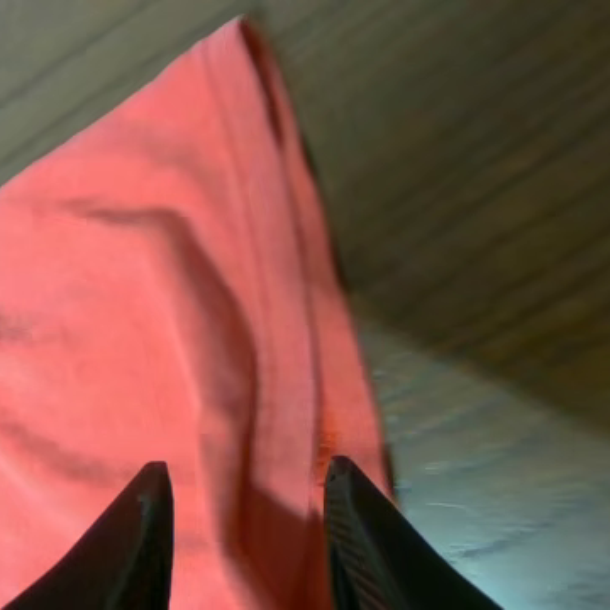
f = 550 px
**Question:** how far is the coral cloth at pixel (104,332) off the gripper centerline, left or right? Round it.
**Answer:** Just about 2 in left.

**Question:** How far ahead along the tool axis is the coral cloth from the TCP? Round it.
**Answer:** The coral cloth: 4 in.

